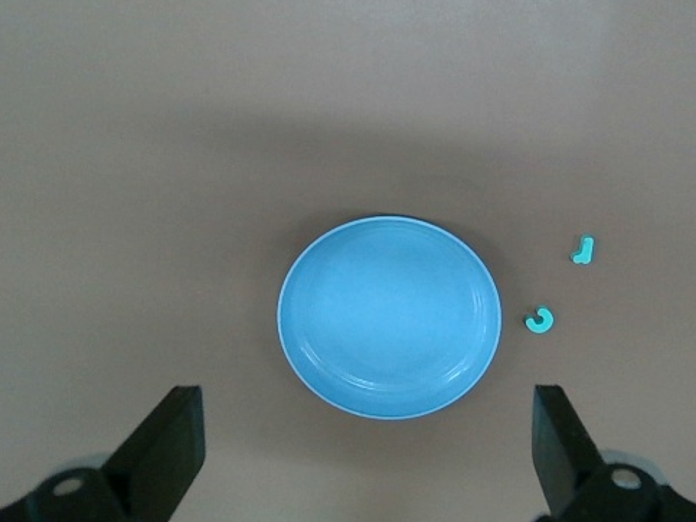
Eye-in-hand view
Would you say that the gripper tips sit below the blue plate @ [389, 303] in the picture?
Yes.
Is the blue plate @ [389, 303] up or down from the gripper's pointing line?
Go down.
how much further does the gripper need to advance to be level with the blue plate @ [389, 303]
The blue plate: 34.1 centimetres.
